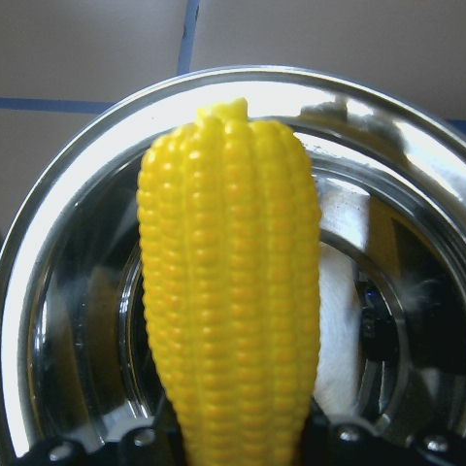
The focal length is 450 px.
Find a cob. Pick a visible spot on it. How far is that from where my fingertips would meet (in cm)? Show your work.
Where the fingertips would meet: at (232, 396), depth ≈ 16.0 cm
Cob: at (228, 214), depth ≈ 11.0 cm
Forward = object depth - fingertip depth = 11.0 - 16.0 = -5.0 cm
Right of the fingertips ≈ -0.5 cm
Down from the fingertips ≈ -6.3 cm
Distance = √(forward² + right² + down²) = √((-5.0)² + (-0.5)² + (-6.3)²) = 8.1 cm
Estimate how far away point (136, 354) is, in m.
0.279
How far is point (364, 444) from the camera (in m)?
0.108
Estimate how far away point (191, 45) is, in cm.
32.7
